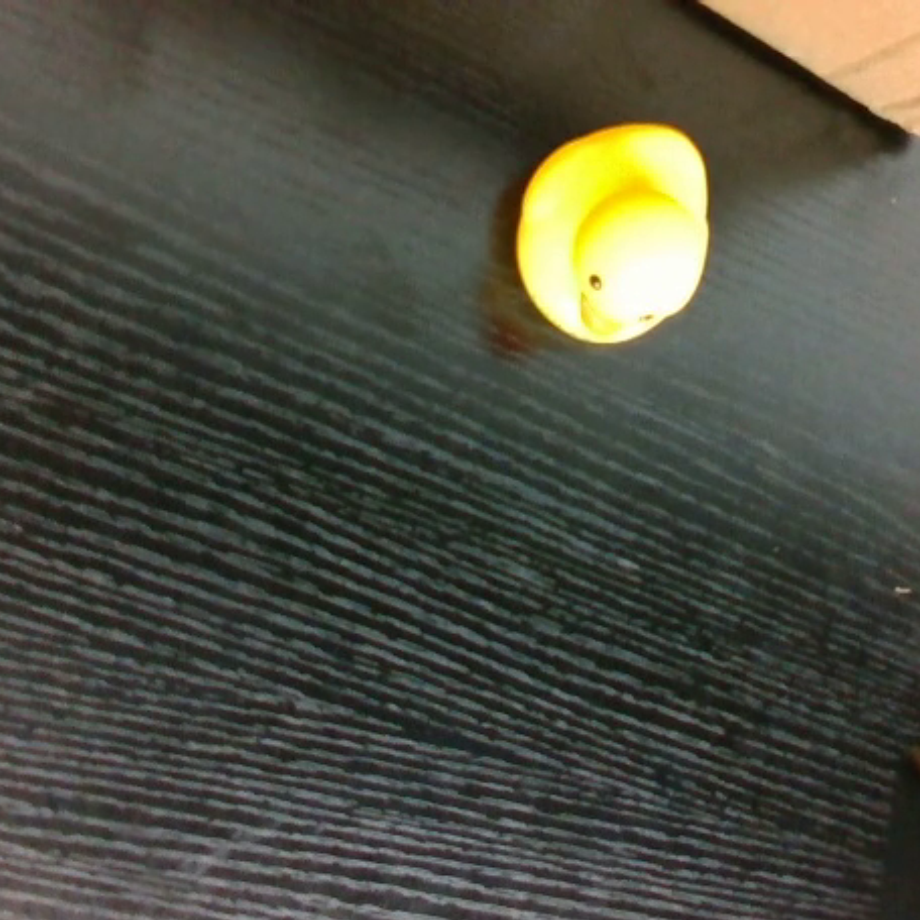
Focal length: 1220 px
[request] Could you tell me the width of the yellow rubber duck (inches)?
[reply] 1.7 in
[request] distance from camera to the yellow rubber duck (inches)?
[reply] 10.5 in
